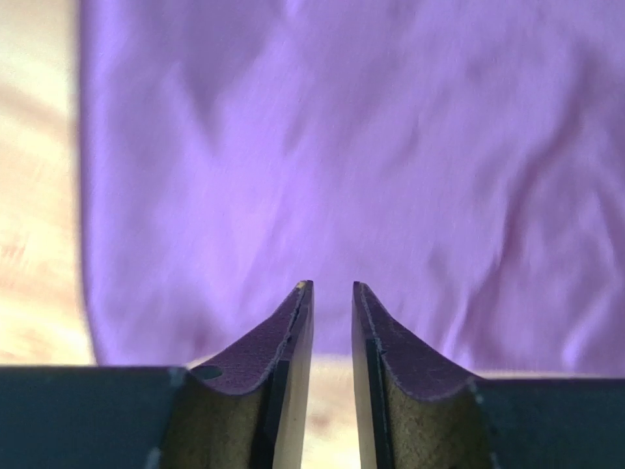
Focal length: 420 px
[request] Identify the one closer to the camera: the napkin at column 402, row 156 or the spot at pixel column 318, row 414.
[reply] It's the napkin at column 402, row 156.
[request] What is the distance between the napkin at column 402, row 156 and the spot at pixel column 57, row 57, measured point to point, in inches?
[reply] Straight line: 5.8 inches.
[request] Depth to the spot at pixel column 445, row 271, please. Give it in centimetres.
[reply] 22.0 centimetres.
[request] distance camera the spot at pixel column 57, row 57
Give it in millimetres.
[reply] That's 172 millimetres.
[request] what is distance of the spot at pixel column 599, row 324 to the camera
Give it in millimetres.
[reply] Roughly 236 millimetres.
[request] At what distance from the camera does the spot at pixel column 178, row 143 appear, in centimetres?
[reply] Estimated at 18.9 centimetres.
